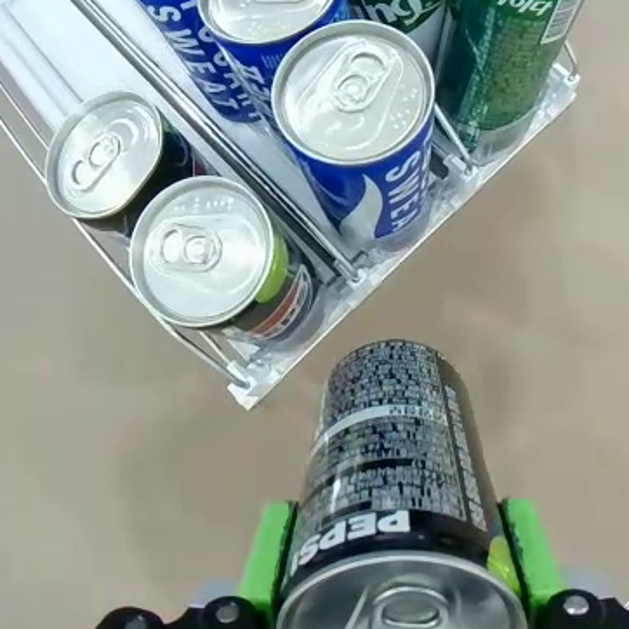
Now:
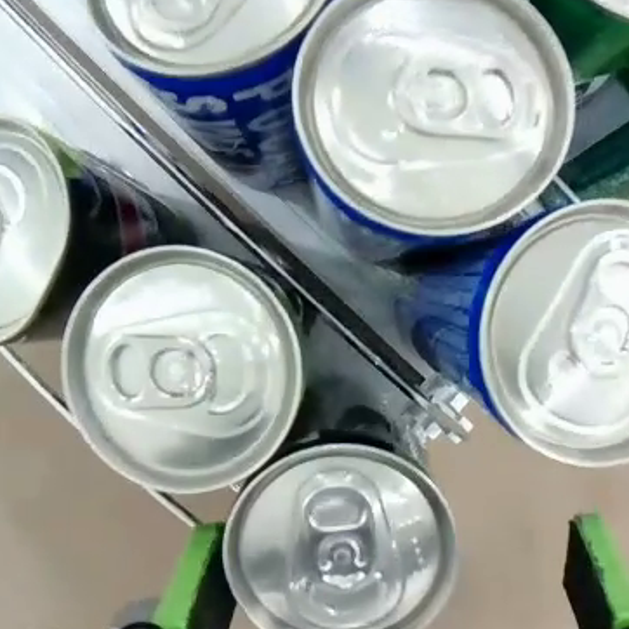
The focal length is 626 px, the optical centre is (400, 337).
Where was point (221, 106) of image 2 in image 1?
[177, 15]
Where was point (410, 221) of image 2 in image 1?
[249, 44]
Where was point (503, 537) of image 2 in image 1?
hidden
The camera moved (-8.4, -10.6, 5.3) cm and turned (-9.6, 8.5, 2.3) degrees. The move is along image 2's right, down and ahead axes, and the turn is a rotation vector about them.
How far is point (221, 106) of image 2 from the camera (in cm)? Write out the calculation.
Match in image 1: (177, 15)
Lens distortion: too large to triangulate
Estimated depth ≈ 12.1 cm
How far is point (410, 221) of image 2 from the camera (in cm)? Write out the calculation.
Match in image 1: (249, 44)
Lens distortion: too large to triangulate
Estimated depth ≈ 11.1 cm
